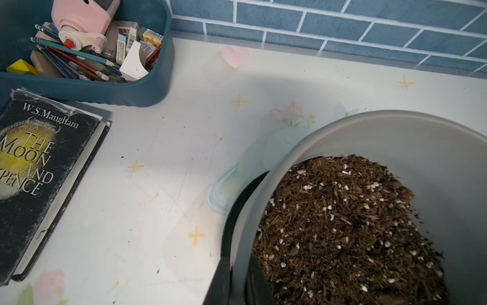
does the worn black book fall within 20 centimetres of gripper tips
True or false? False
